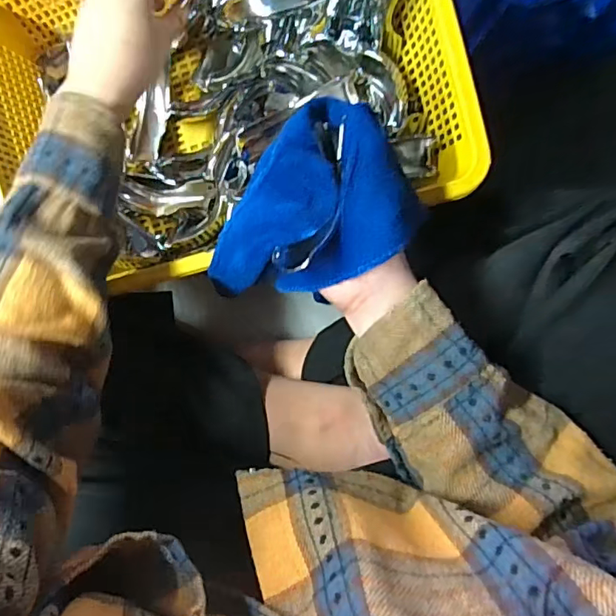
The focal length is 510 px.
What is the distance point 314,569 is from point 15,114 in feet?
1.511

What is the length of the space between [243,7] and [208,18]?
0.049m

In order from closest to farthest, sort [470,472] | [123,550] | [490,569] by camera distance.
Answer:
[490,569], [123,550], [470,472]

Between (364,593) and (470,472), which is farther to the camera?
(470,472)

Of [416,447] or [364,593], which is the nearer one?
[364,593]

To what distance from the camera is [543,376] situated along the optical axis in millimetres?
421

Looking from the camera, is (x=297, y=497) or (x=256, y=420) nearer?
(x=297, y=497)

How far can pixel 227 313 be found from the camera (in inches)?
21.14

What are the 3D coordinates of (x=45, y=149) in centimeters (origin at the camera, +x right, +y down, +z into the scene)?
(-17.6, -10.5, 31.4)

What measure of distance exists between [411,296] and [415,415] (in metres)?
0.081

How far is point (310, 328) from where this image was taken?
532 millimetres

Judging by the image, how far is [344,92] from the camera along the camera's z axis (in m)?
0.435

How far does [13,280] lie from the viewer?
0.982ft

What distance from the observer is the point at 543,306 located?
427 millimetres

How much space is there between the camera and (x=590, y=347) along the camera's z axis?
1.411ft

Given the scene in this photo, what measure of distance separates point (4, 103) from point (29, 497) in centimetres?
37.1

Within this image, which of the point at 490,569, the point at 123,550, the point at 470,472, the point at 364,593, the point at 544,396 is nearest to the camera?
the point at 364,593

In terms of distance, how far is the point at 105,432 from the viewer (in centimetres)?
44.2

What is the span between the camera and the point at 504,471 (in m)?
0.363

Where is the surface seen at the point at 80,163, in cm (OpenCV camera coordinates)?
(-15.8, -9.8, 32.8)

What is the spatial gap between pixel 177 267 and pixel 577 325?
0.300 metres

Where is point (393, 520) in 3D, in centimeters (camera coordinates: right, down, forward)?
(4.7, 13.3, 33.1)

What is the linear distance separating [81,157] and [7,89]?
204mm
